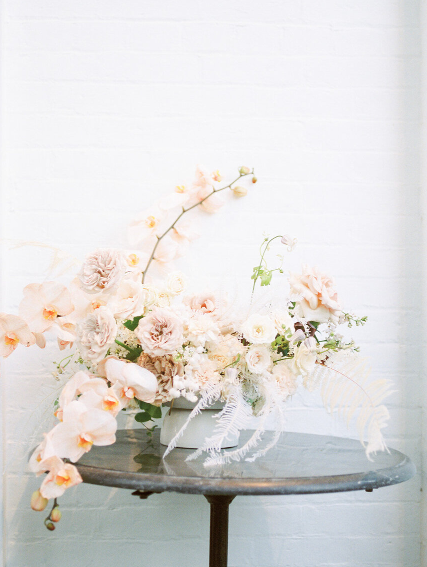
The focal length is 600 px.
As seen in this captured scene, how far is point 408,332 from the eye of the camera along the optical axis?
156 centimetres

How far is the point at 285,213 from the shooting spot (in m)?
1.53

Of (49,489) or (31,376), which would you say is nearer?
(49,489)

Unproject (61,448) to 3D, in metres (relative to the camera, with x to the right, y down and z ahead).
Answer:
(-0.25, 0.27, 0.98)

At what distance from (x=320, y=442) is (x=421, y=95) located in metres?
0.91

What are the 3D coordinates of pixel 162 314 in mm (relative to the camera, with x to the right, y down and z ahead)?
(-89, 55, 1057)

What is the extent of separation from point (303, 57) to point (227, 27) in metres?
0.21

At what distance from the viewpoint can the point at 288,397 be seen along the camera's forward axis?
3.79 ft

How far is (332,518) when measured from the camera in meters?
1.55

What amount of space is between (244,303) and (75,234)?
45 cm

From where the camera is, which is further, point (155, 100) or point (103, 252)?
point (155, 100)

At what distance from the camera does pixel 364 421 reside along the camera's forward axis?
42.8 inches

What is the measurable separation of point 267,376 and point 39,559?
80 centimetres

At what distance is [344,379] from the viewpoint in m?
1.17

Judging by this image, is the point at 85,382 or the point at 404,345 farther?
the point at 404,345

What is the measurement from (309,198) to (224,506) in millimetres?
766

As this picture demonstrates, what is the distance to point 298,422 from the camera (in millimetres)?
1535

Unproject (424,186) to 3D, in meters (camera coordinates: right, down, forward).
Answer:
(0.53, -0.25, 1.55)

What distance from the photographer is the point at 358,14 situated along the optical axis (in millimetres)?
1545

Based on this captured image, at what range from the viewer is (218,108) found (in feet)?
4.94

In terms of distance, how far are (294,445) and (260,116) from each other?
31.4 inches
